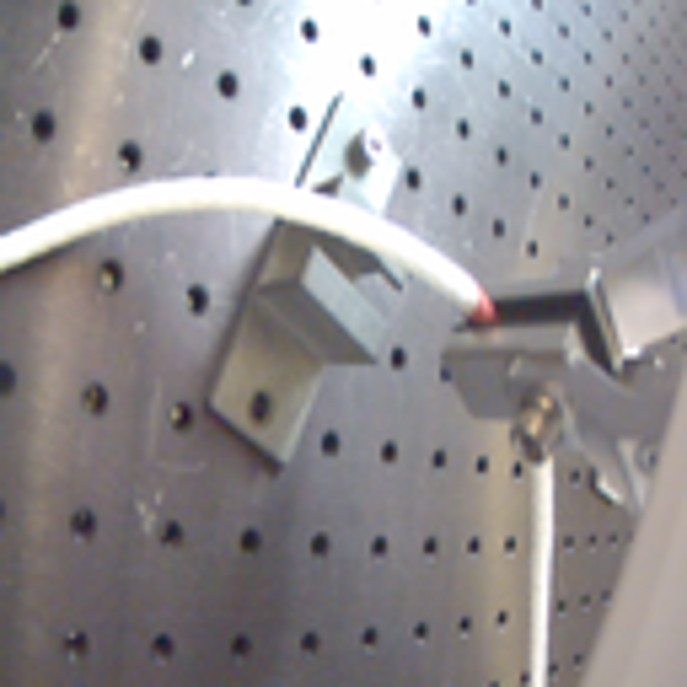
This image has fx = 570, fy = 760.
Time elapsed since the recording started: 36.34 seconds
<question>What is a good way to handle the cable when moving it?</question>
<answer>Gently, without sharp bends or tugging.</answer>
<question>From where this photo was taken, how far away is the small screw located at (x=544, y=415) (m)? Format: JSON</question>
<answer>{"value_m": 0.105}</answer>
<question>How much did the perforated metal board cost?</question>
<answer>I can't tell the board's price from the photo.</answer>
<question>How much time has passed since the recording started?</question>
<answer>36.34 seconds have passed since the recording started.</answer>
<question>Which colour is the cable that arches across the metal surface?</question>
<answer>The cable is white.</answer>
